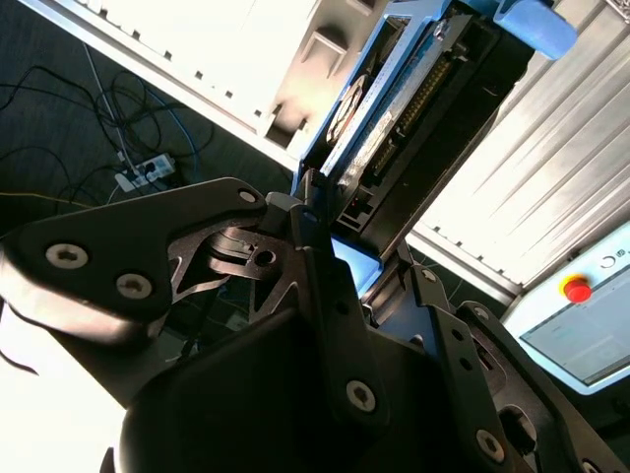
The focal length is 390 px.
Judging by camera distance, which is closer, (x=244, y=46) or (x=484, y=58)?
(x=484, y=58)

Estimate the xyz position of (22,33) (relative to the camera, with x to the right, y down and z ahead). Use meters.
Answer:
(-0.921, -0.633, 1.221)

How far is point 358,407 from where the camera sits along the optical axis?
0.07 m

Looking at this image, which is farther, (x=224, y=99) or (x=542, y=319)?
(x=542, y=319)

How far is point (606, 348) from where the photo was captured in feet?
1.90

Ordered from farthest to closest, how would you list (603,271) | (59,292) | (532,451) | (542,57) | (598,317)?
(598,317) > (603,271) > (542,57) > (532,451) > (59,292)

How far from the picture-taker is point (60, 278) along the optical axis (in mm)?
63

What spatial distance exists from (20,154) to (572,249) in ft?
5.66

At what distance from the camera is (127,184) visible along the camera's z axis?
1461 mm

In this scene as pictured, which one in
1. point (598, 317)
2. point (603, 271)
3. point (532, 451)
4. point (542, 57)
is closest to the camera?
point (532, 451)

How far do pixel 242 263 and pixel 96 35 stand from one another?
46.1 centimetres

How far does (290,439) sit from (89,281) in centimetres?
4.2

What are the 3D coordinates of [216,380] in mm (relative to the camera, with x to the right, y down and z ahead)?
(-16, 24, 64)

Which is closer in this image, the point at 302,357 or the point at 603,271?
the point at 302,357

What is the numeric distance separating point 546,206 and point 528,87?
0.521 feet

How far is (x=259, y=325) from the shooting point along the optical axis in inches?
3.14

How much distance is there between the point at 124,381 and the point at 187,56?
1.512 feet

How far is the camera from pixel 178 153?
1.39 meters

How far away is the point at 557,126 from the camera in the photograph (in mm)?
451

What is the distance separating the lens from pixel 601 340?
1.867 feet

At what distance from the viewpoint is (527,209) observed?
0.51 m

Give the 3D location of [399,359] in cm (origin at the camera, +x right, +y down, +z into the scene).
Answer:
(2.0, 2.9, 8.9)

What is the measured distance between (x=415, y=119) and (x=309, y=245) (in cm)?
5.2
